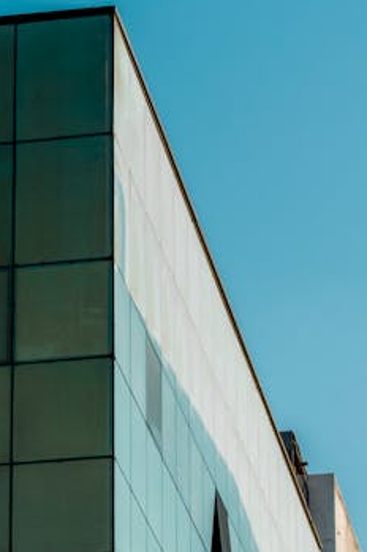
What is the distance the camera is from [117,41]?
49303mm

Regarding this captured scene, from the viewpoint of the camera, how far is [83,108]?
48.1 metres

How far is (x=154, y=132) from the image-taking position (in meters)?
52.6

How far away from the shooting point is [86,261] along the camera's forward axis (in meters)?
47.1

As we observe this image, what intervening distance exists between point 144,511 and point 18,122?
28.1 feet

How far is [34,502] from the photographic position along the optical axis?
45426mm

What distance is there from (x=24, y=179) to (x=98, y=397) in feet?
16.5

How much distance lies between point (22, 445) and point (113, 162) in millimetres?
6285

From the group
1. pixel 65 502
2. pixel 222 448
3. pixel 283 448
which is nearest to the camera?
pixel 65 502

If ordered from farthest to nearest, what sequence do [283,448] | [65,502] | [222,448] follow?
[283,448] → [222,448] → [65,502]

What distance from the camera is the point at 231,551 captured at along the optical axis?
60.7 m

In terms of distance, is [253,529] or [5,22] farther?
[253,529]

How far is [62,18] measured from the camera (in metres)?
49.2

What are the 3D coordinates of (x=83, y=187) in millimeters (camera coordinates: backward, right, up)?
(-47455, -2075, 1829)

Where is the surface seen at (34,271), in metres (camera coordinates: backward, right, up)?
(-47.10, -3.06, 0.10)

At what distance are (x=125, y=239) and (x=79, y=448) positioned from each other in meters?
5.17

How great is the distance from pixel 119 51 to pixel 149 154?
3.26 metres

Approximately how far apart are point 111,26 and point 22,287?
6230 mm

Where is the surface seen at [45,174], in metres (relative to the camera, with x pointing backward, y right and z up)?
(-47.73, -2.88, 2.10)

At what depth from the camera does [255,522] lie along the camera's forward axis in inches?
2603

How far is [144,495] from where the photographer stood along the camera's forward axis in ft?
159

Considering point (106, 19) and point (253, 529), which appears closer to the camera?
point (106, 19)

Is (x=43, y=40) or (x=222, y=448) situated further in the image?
(x=222, y=448)
